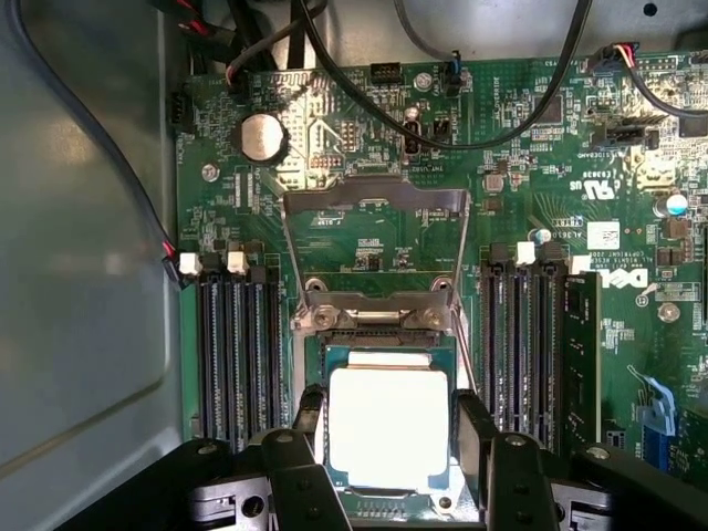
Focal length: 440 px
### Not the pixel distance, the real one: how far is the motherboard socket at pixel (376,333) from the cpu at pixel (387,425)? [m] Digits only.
0.047

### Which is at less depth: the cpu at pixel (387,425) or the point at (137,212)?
cpu at pixel (387,425)

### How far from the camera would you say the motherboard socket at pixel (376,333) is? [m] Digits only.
0.187

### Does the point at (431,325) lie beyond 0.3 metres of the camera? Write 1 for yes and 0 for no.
0

